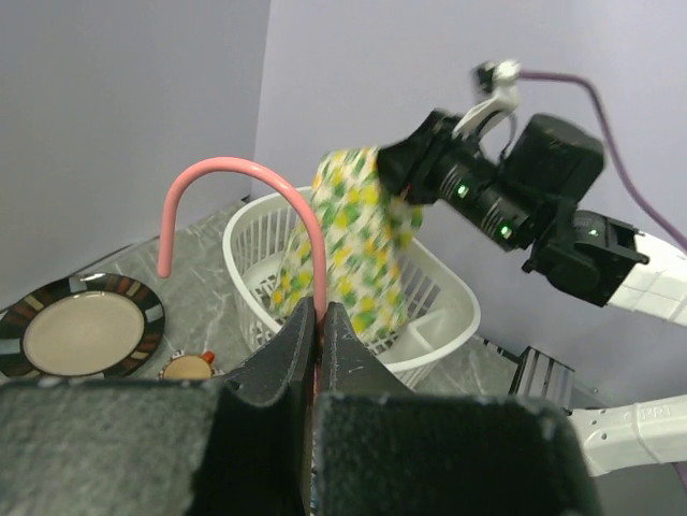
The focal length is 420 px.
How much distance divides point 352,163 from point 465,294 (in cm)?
29.8

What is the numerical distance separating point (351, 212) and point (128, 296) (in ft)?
1.39

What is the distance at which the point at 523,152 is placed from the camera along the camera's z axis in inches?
14.06

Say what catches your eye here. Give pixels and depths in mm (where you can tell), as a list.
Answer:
- skirt (349,253): 535 mm
- hanger (238,166)

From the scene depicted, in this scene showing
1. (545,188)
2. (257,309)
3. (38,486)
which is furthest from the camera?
(257,309)

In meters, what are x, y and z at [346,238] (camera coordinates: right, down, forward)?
(0.005, -0.028, 0.530)

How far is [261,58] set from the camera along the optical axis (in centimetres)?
81.6

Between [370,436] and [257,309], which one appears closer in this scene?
[370,436]

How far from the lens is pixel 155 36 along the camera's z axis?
62.1 cm

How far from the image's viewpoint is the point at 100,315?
2.171 ft

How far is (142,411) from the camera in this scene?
0.107ft

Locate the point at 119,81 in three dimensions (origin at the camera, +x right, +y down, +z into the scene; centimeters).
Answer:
(-32.8, -26.5, 61.4)

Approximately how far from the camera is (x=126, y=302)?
2.260ft

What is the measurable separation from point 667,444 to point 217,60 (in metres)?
0.84

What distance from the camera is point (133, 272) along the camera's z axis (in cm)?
75.7

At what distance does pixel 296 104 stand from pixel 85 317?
0.54 metres

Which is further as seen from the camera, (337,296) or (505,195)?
(337,296)

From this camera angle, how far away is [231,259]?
605mm
